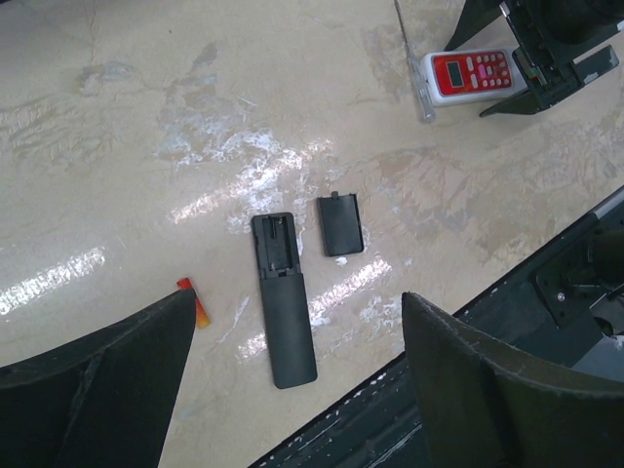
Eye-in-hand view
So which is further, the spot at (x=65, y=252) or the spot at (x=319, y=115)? spot at (x=319, y=115)
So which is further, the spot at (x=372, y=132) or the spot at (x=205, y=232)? spot at (x=372, y=132)
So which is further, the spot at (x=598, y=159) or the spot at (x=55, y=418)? spot at (x=598, y=159)
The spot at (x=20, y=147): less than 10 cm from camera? No.
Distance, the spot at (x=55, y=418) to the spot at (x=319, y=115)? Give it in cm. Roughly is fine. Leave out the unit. 33
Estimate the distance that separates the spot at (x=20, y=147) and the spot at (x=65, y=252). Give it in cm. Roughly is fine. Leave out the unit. 9
